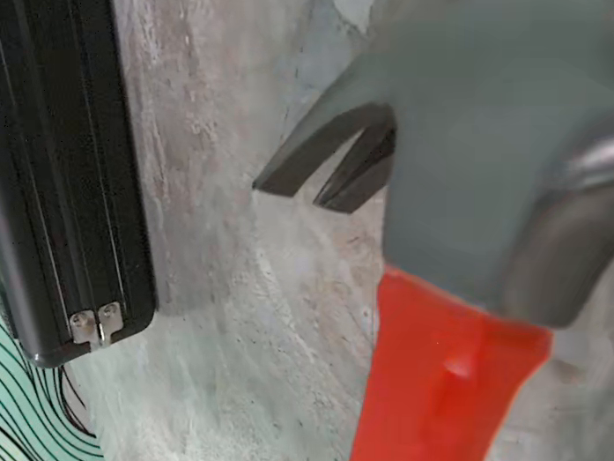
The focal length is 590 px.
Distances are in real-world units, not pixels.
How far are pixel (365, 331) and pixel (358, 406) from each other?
22 mm
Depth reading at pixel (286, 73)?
144 mm
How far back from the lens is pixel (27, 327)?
241 mm
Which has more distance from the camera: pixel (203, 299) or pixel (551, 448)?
pixel (203, 299)
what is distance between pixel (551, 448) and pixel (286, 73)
93 mm
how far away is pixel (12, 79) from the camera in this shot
206 mm
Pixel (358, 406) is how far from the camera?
152 mm
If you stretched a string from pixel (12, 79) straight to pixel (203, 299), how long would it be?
98 mm
